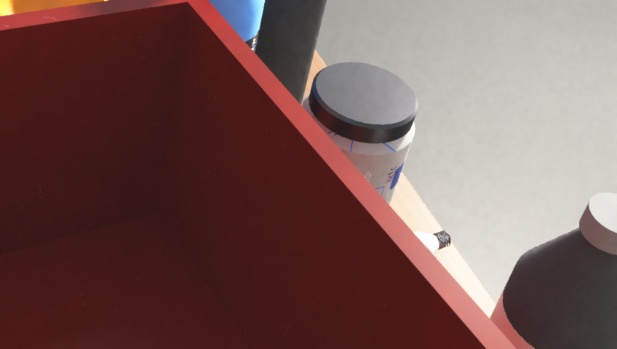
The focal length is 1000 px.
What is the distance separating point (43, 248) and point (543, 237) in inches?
60.04

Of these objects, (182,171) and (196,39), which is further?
(182,171)

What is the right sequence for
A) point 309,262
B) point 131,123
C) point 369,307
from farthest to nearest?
point 131,123 > point 309,262 > point 369,307

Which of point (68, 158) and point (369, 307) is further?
point (68, 158)

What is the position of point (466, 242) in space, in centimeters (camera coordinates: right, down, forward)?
(30.8, 13.3, 196.0)

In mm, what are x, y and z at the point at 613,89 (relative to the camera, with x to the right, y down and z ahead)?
(759, -211, 2497)

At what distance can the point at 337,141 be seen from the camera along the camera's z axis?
0.611m

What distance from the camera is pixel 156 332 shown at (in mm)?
602

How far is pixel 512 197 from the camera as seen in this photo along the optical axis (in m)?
2.095

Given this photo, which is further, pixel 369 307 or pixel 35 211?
pixel 35 211

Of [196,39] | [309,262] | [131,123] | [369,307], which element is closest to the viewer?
[369,307]

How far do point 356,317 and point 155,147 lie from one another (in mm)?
205

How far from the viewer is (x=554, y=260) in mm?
498

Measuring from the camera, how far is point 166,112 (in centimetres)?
62.2

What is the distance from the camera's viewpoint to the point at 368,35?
96.85 inches

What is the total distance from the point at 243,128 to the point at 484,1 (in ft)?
7.419

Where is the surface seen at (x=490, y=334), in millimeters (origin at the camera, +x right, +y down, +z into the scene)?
(77, 68, 424)

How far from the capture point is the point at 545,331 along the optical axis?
49.8 cm

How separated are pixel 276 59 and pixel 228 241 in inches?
7.35

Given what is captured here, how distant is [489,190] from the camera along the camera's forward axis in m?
2.098

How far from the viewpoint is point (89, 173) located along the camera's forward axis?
62.0 centimetres

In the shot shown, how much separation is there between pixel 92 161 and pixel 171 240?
0.082 m
